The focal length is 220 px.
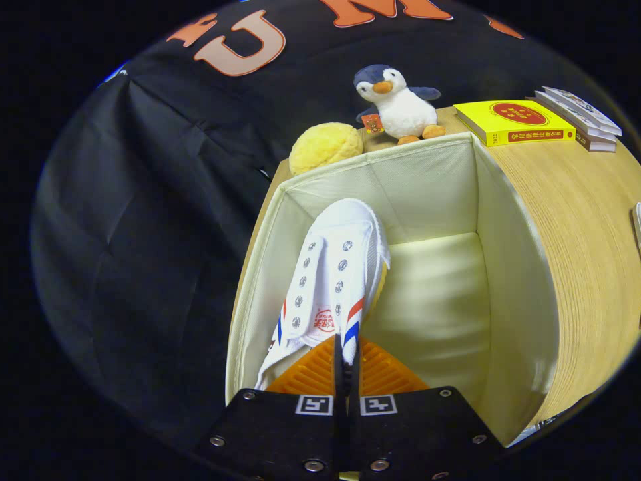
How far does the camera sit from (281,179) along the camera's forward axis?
0.620m

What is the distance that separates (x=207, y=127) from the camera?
0.678 metres

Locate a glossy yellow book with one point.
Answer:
(513,121)

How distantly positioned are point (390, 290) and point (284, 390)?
21.0 centimetres

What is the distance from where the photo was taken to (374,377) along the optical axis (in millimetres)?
82

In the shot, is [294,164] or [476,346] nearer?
[476,346]

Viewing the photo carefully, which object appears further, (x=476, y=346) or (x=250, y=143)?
(x=250, y=143)

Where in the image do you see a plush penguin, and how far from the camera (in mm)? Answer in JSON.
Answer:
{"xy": [398, 103], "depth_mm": 323}

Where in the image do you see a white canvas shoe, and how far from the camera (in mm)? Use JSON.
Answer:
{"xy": [332, 267], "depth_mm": 157}

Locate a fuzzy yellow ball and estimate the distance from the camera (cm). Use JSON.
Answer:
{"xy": [324, 147], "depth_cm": 37.4}

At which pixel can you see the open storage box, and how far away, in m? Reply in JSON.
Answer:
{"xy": [499, 267], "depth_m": 0.137}

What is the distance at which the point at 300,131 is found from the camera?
0.729m

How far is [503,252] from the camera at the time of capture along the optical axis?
12.2 centimetres

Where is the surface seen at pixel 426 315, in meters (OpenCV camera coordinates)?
(0.119, 0.098, 0.215)

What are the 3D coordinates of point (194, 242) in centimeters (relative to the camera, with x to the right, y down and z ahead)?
(-49.4, 0.5, 75.7)

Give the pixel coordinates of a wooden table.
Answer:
[579,227]

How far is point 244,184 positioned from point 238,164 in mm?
105

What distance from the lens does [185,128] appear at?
0.639 m

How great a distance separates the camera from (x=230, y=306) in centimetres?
80.2

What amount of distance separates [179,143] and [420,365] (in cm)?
101.1

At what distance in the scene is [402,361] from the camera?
7.76 inches

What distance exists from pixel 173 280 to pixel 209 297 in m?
0.163

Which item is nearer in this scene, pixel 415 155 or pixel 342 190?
pixel 415 155
